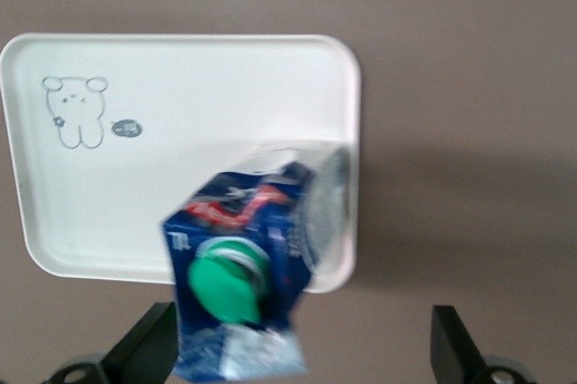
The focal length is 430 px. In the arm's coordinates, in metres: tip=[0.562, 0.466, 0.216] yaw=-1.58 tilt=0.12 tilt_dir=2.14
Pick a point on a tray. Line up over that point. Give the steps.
Tray: pixel (171, 109)
Spot straight below the gripper: (346, 186)
Gap right in the picture ~ -0.151 m
Gap up in the picture ~ 0.065 m
Picture right, in the arm's axes = (cos(yaw), sin(yaw)) = (cos(-1.58), sin(-1.58)) = (-0.009, -1.000)
Picture up, in the arm's axes = (-sin(yaw), cos(yaw)) = (1.000, -0.009)
Move = gap right * picture right + gap up * picture up = -0.151 * (-0.009, -1.000) + 0.065 * (1.000, -0.009) = (0.066, 0.150) m
Goal = tip + move = (0.562, 0.466) + (0.066, 0.150) = (0.628, 0.616) m
Length of the move = sqrt(0.066**2 + 0.150**2) = 0.164 m
Lined up already (within 0.02 m)? 0.164 >= 0.02, so no
